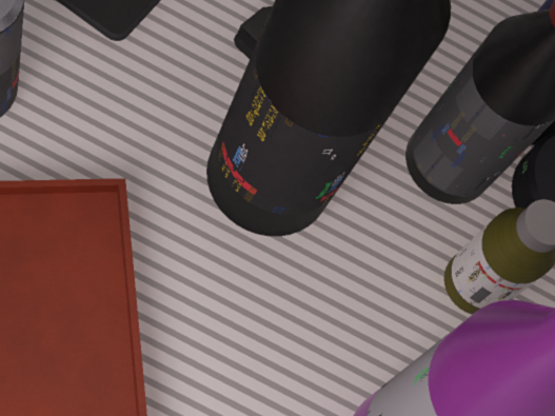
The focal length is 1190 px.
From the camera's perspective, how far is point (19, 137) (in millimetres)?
791

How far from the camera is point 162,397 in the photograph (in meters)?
0.745

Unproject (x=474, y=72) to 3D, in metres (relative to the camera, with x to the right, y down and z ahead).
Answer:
(0.122, -0.084, 0.737)

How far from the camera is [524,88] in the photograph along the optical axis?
70.8 centimetres

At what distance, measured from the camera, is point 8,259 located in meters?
0.754

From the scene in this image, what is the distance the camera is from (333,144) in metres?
0.677

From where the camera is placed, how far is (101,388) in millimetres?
735

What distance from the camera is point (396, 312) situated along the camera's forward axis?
2.642 feet

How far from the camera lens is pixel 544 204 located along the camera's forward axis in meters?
0.730

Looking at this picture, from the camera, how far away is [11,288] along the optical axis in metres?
0.747
